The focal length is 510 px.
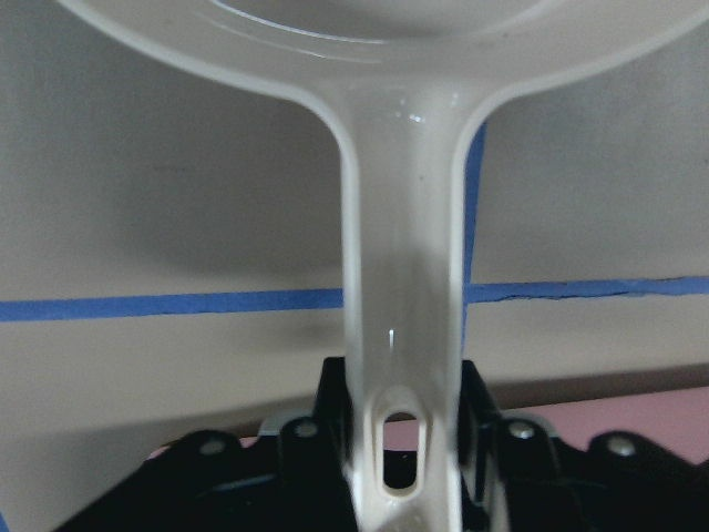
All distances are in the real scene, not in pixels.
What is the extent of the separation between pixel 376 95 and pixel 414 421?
94mm

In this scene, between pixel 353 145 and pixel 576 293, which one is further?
pixel 576 293

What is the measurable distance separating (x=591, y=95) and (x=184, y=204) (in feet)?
0.51

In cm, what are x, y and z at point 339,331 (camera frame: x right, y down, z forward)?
(-0.8, 2.8, 21.6)

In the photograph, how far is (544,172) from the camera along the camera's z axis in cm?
19.9

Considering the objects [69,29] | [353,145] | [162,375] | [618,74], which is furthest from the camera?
[162,375]

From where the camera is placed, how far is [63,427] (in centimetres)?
22.2

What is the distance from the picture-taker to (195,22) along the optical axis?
15.2 centimetres

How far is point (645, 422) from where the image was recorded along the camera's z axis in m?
0.23

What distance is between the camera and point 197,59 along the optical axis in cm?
13.5

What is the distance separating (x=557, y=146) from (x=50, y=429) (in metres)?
0.24

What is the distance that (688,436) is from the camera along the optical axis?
0.751 feet

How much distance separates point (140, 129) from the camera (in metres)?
0.18

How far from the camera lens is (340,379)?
0.449ft

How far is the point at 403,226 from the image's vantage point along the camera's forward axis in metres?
0.14

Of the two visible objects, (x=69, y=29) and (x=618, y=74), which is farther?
(x=618, y=74)

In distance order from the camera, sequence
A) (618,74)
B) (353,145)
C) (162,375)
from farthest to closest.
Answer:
(162,375) > (618,74) > (353,145)

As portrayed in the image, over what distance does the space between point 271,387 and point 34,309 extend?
0.10 m

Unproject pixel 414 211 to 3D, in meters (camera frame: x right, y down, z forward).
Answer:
(0.015, -0.015, 0.141)

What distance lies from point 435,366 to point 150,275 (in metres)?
0.12

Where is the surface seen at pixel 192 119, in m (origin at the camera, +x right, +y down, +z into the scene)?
(-0.058, -0.051, 0.179)

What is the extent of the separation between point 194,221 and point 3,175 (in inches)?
2.63

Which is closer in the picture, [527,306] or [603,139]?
[603,139]
